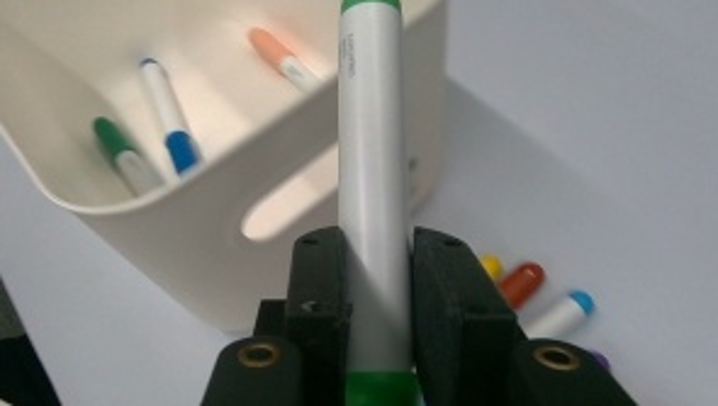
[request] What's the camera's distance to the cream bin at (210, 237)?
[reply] 0.20 m
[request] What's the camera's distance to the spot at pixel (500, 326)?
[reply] 0.07 m
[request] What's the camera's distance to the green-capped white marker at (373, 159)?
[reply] 0.11 m
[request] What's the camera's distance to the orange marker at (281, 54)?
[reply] 0.38 m
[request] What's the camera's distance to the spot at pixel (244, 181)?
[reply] 0.19 m
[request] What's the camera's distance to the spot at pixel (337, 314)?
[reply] 0.07 m
